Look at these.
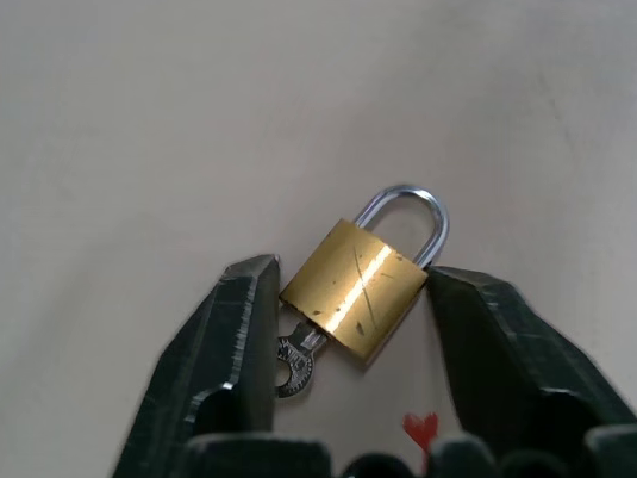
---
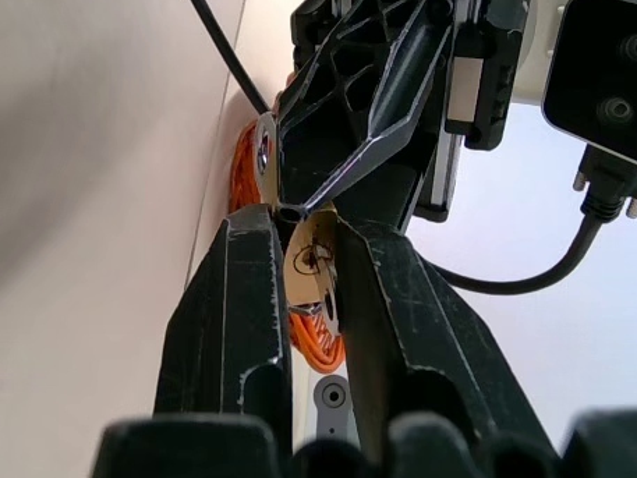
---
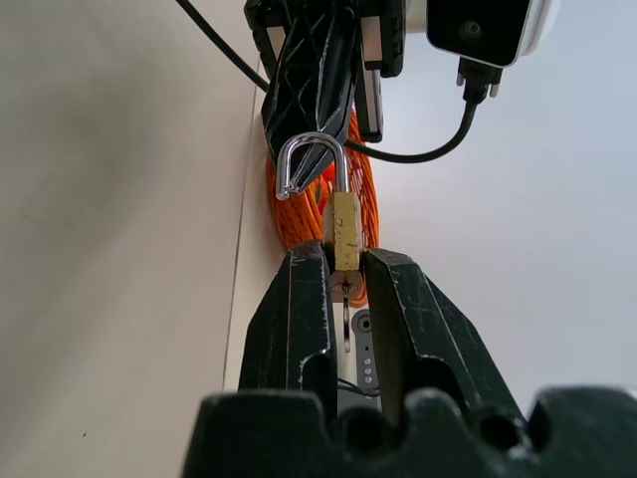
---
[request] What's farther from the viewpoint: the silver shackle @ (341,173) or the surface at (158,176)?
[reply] the surface at (158,176)
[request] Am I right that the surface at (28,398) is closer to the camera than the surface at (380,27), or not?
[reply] no
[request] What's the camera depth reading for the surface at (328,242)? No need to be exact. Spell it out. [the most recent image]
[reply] eleven centimetres
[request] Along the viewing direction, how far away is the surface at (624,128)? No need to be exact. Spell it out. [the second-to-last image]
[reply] fifteen centimetres
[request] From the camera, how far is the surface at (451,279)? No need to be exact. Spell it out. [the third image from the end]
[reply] ten centimetres
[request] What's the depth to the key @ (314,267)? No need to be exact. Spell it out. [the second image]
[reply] ten centimetres
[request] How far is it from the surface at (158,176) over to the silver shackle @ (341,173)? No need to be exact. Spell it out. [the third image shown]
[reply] nineteen centimetres
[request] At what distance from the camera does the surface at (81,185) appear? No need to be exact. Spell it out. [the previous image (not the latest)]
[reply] twenty-four centimetres
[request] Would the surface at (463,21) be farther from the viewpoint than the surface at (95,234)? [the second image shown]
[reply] no
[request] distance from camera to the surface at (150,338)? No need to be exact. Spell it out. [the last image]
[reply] twenty-four centimetres
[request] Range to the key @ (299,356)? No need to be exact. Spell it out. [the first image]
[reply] ten centimetres
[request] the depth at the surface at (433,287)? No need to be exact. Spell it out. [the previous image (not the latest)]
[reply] eight centimetres
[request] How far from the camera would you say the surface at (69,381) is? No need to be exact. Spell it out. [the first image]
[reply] ten centimetres
